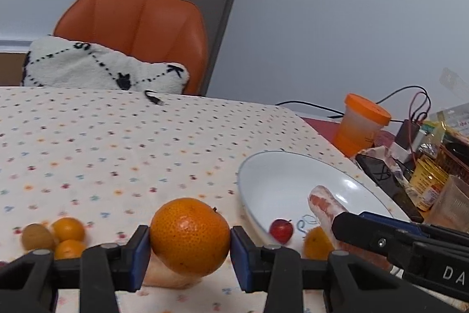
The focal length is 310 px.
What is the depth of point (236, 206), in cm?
32.9
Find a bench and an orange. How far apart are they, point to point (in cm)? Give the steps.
Bench: at (28, 147), depth ≈ 31.8 cm
Orange: at (190, 235), depth ≈ 13.5 cm
Offset in the image plane ≈ 19.0 cm
Depth offset = 31.8 - 13.5 = 18.3 cm
Distance = sqrt(offset in the image plane^2 + depth offset^2) = sqrt(19.0^2 + 18.3^2) = 26.4 cm
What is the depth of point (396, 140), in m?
0.65
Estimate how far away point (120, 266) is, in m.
0.10
